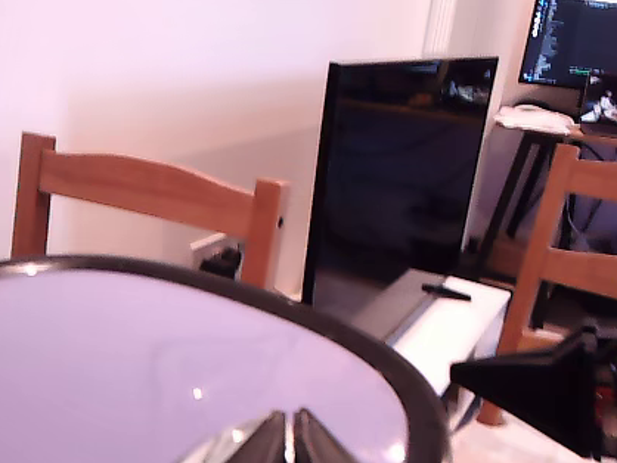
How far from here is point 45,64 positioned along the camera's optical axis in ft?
2.48

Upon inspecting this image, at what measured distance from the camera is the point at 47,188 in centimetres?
69.1

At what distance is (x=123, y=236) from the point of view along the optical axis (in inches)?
36.16

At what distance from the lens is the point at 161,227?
99.1 cm

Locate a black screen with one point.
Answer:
(397, 174)

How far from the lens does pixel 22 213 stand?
0.70 meters

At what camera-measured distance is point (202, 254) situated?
42.53 inches

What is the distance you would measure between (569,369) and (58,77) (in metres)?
0.64

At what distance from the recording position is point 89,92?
0.82 m

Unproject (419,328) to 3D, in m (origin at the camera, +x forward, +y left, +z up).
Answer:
(1.302, -0.215, -0.188)

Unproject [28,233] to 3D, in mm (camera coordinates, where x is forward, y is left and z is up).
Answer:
(699, 299, -2)

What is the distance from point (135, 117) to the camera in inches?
35.57
